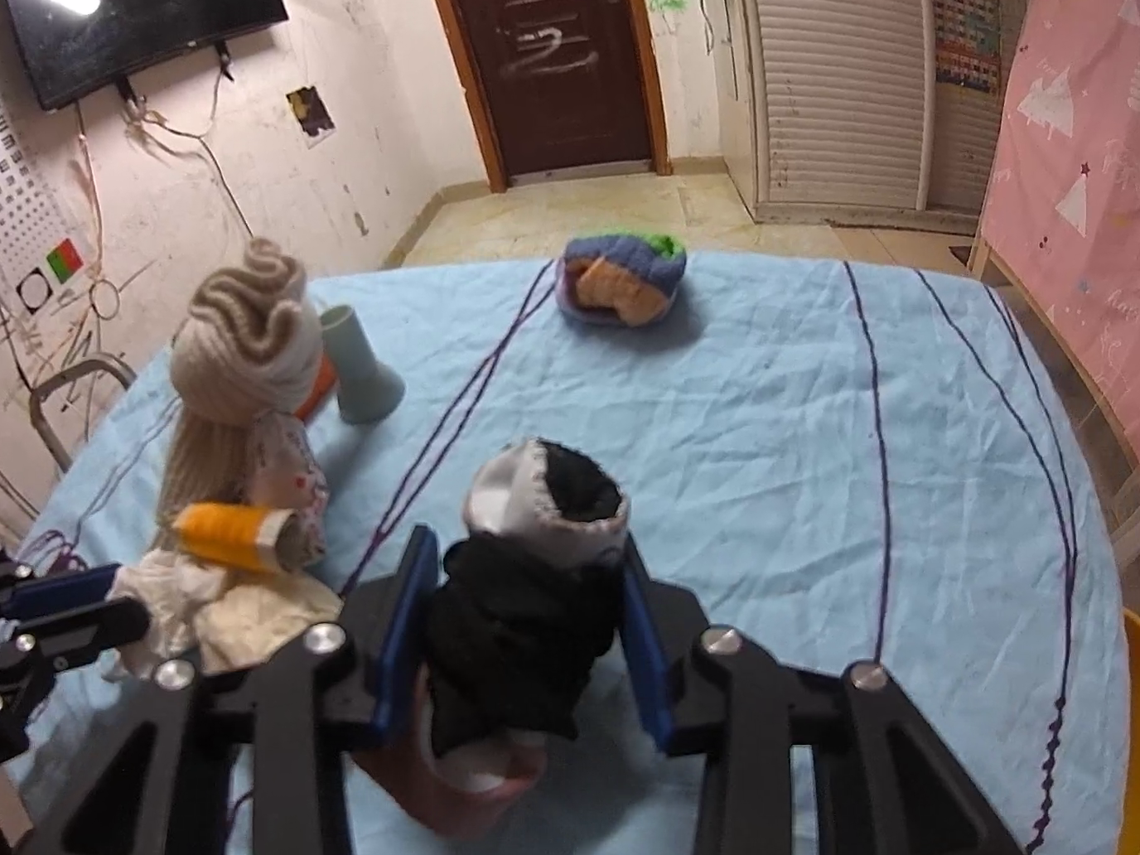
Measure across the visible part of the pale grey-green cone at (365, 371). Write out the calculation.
Physical size ~ 5.2 cm
Edges: (348, 305), (378, 421)
Size in pixels = sqrt((378 - 348)**2 + (421 - 305)**2) = 120 px
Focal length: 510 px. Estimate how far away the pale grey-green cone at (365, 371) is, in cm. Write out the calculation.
Depth = focal length * physical size / size in pixels = 510 * 5.2 / 120 = 22.1 cm
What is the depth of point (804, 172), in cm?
150.6
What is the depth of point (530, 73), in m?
1.974
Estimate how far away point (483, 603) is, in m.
0.095
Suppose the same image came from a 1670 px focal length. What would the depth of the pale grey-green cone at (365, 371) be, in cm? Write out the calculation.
Depth = focal length * physical size / size in pixels = 1670 * 5.2 / 120 = 72.4 cm
